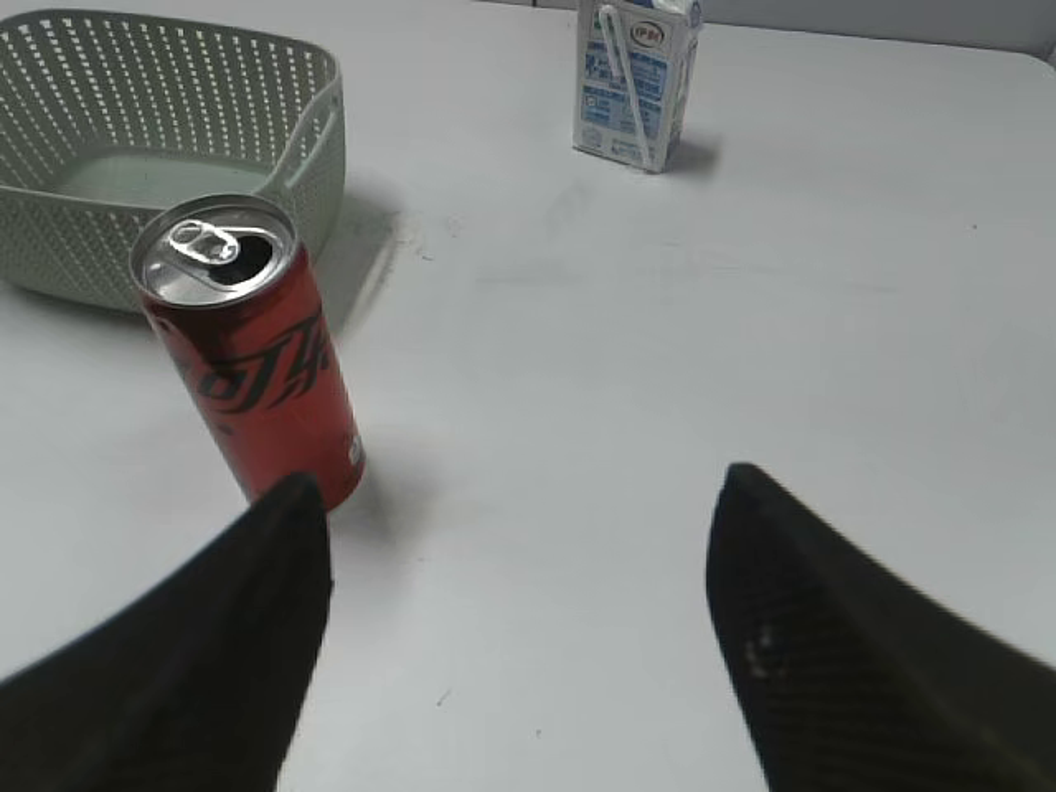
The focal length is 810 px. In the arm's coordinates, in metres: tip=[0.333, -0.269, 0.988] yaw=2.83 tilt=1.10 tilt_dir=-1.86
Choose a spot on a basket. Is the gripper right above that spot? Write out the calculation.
Basket: pixel (83, 245)
Going straight down, the gripper lands: below the image
Offset right in the image: about -0.210 m
Offset up in the image: about 0.238 m
Image right, in the arm's axes = (cos(yaw), sin(yaw)) = (cos(2.83), sin(2.83)) = (-0.952, 0.307)
Image up, in the arm's axes = (-sin(yaw), cos(yaw)) = (-0.307, -0.952)
Move = offset right * image right + offset up * image up = -0.210 * (-0.952, 0.307) + 0.238 * (-0.307, -0.952) = (0.127, -0.291) m
Target = tip + move = (0.333, -0.269) + (0.127, -0.291) = (0.460, -0.560) m
Distance to move = sqrt(0.127^2 + (-0.291)^2) = 0.318 m
Lined up (within 0.02 m)? 0.318 >= 0.02, so no
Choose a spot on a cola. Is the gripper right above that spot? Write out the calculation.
Cola: pixel (256, 372)
Going straight down, the gripper lands: below the image
Offset right in the image: about -0.095 m
Offset up in the image: about 0.122 m
Image right, in the arm's axes = (cos(yaw), sin(yaw)) = (cos(2.83), sin(2.83)) = (-0.952, 0.307)
Image up, in the arm's axes = (-sin(yaw), cos(yaw)) = (-0.307, -0.952)
Move = offset right * image right + offset up * image up = -0.095 * (-0.952, 0.307) + 0.122 * (-0.307, -0.952) = (0.053, -0.145) m
Target = tip + move = (0.333, -0.269) + (0.053, -0.145) = (0.386, -0.414) m
Distance to move = sqrt(0.053^2 + (-0.145)^2) = 0.154 m
Lined up (within 0.02 m)? 0.154 >= 0.02, so no
